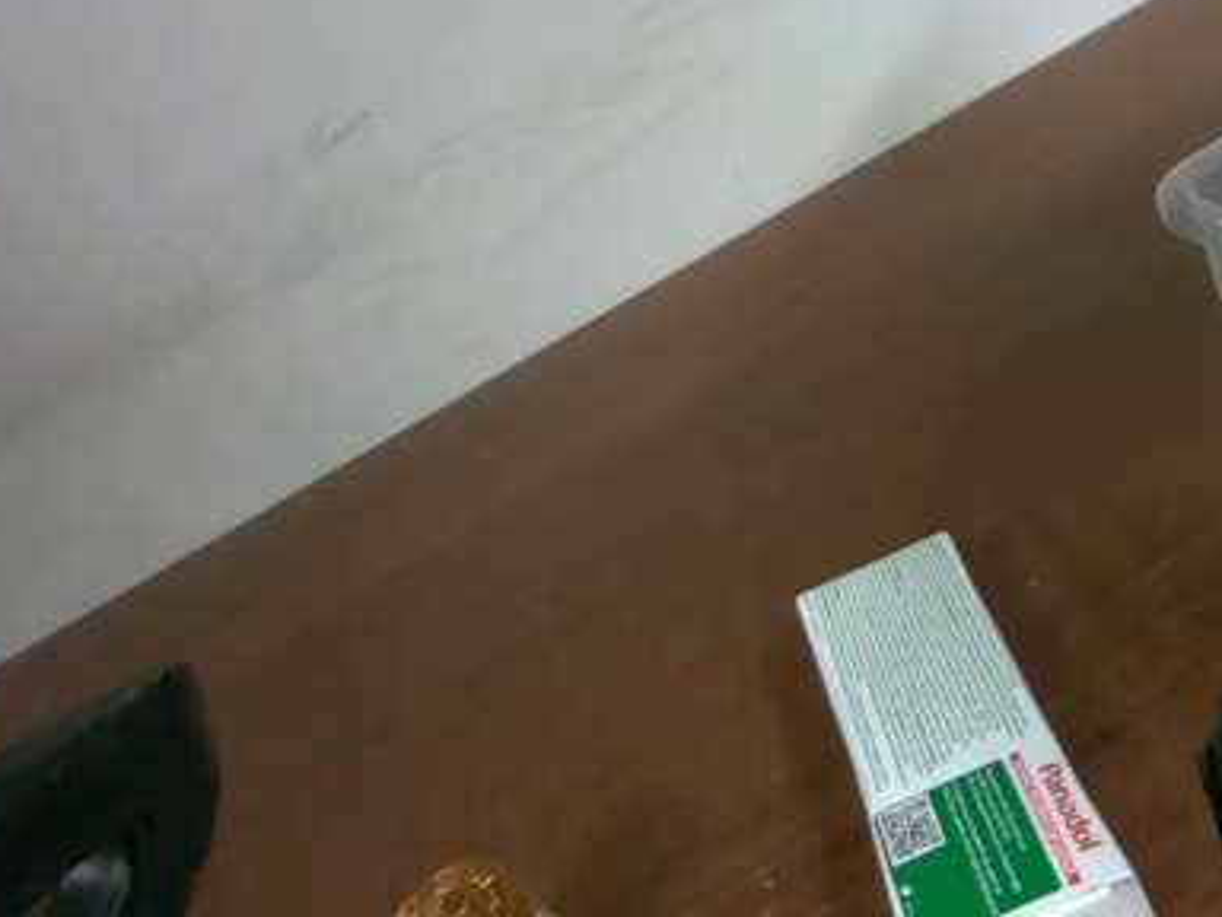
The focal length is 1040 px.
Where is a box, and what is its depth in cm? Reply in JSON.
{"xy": [991, 832], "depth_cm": 23.0}
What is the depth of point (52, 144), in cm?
53.4
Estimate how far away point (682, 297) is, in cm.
60.4
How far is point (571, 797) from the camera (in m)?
0.334
